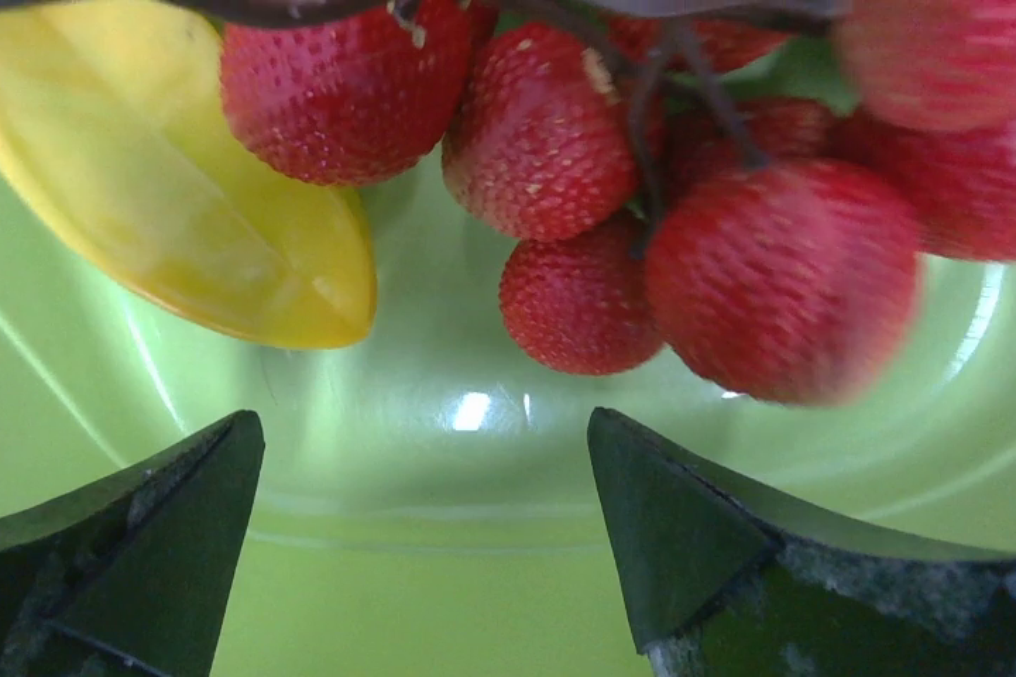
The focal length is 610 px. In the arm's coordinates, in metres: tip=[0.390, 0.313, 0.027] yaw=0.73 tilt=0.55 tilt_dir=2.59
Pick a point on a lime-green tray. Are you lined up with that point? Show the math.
Lime-green tray: pixel (16, 380)
Going straight down, the gripper lands at: (439, 384)
Gap right in the picture ≈ -0.138 m
Gap up in the picture ≈ -0.008 m
Picture right, in the arm's axes = (cos(yaw), sin(yaw)) = (cos(0.73), sin(0.73)) = (0.745, 0.667)
Picture up, in the arm's axes = (-sin(yaw), cos(yaw)) = (-0.667, 0.745)
Move = gap right × picture right + gap up × picture up = -0.138 × (0.745, 0.667) + (-0.008) × (-0.667, 0.745) = (-0.097, -0.098) m
Target = tip + move = (0.390, 0.313) + (-0.097, -0.098) = (0.293, 0.215) m
Distance to move = √((-0.097)² + (-0.098)²) = 0.138 m
Lined up (within 0.02 m)? 0.138 ≥ 0.02, so no
